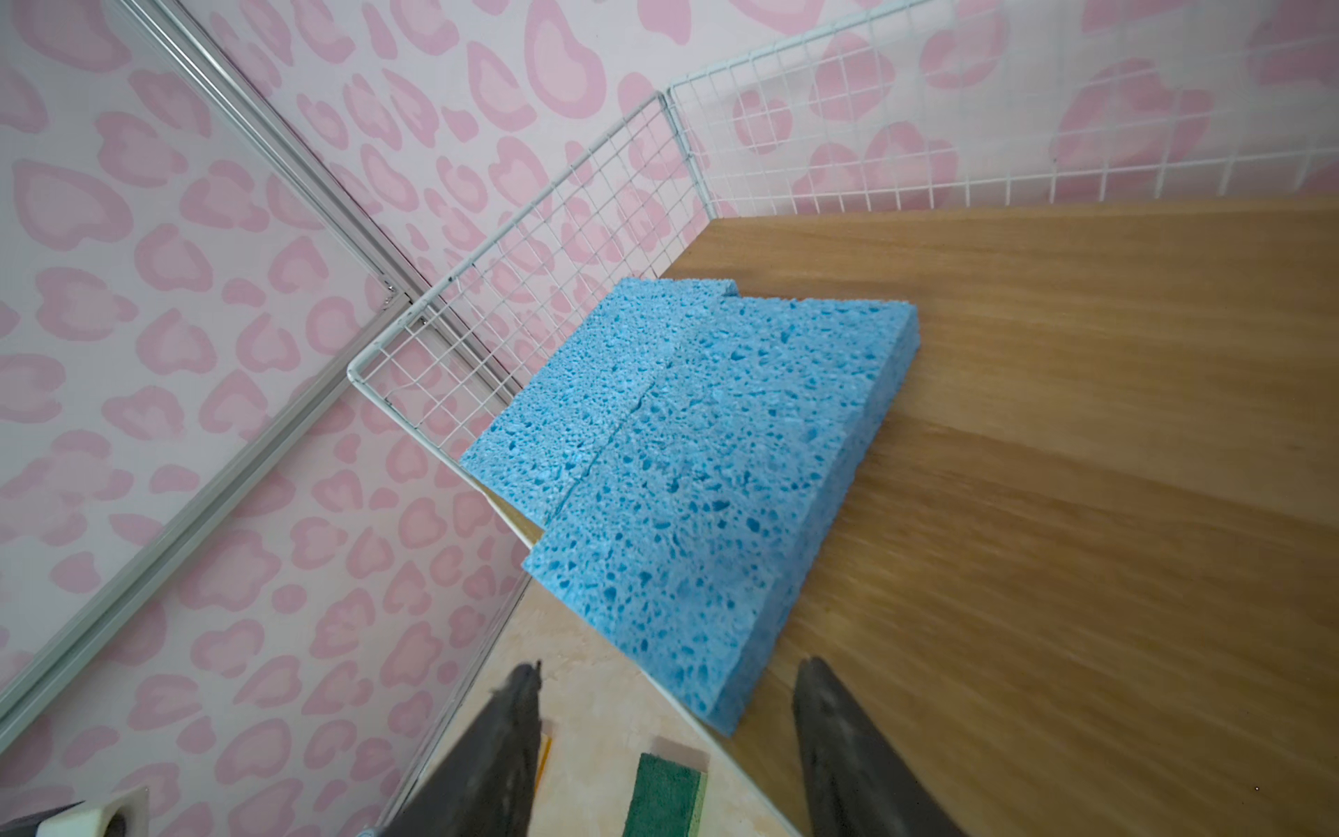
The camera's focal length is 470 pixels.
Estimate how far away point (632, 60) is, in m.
0.324
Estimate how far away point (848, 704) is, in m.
0.077
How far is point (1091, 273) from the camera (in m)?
0.140
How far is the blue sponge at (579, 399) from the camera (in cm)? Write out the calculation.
True span ≈ 11.8 cm
Opposite edges: (501, 495), (677, 280)
Span in pixels = sqrt((677 - 501)^2 + (495 - 280)^2) = 278 px
Depth = focal length * true span / span in pixels = 470 * 11.8 / 278 = 19.9 cm
